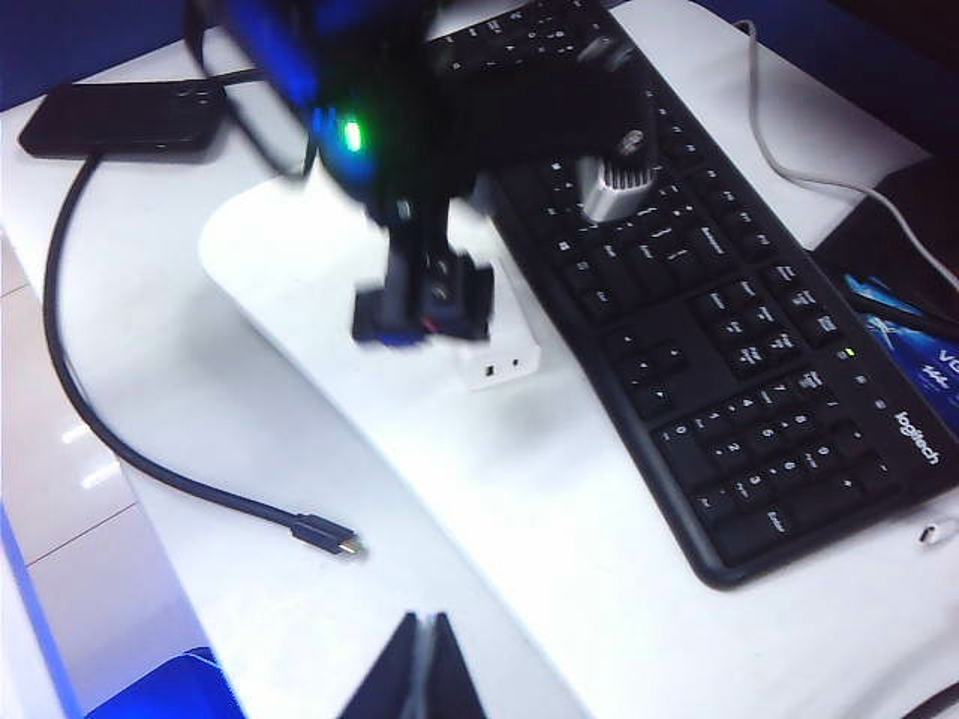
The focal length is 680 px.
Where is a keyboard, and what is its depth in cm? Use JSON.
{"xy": [773, 430], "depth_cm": 35.5}
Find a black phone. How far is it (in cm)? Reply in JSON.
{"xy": [84, 119], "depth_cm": 56.1}
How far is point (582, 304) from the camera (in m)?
0.405
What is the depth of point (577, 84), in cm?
26.0
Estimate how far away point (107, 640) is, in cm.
118.3
